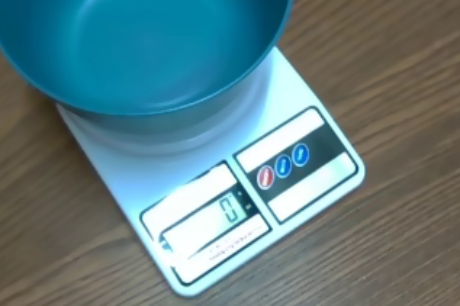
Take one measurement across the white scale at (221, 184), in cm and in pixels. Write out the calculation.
Physical span ~ 15.2 cm
Opposite edges: (121, 206), (309, 85)
Span in the image = sqrt((309 - 121)**2 + (206 - 85)**2) = 224 px
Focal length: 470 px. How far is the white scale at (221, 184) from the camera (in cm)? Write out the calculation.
Distance from the camera = focal length * physical span / span in the image = 470 * 15.2 / 224 = 31.9 cm
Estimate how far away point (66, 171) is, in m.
0.331
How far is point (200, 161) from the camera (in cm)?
30.9
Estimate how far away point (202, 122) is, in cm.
29.2
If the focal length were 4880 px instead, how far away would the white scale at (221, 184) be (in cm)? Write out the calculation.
Distance from the camera = focal length * physical span / span in the image = 4880 * 15.2 / 224 = 331.1 cm
